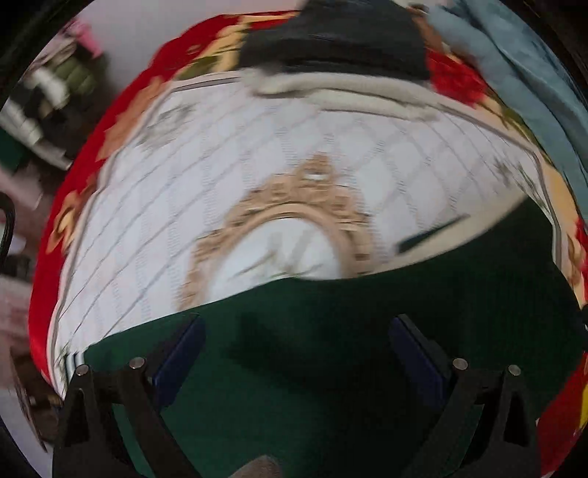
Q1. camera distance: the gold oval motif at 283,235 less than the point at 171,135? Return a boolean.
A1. true

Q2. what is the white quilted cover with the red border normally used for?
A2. covering a bed

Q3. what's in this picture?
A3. A gripper is over a dark green garment on a bed with a white quilted cover with a gold oval design and a red patterned border, with other clothes around it.

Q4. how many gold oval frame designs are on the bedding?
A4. just one

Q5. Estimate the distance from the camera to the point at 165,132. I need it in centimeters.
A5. 34.4

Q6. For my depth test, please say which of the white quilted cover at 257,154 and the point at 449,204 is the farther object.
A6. white quilted cover at 257,154

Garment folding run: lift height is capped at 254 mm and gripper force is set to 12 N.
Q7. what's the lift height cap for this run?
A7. 254 mm

